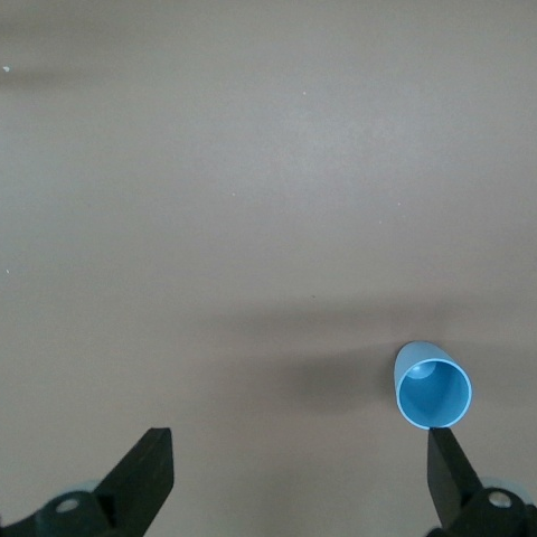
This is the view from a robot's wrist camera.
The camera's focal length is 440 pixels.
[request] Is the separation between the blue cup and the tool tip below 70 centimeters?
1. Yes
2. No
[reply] 1
